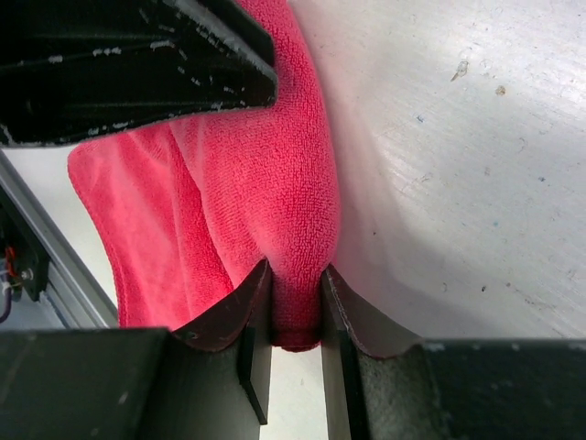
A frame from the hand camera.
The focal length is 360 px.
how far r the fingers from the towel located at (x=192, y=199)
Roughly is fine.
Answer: 7 cm.
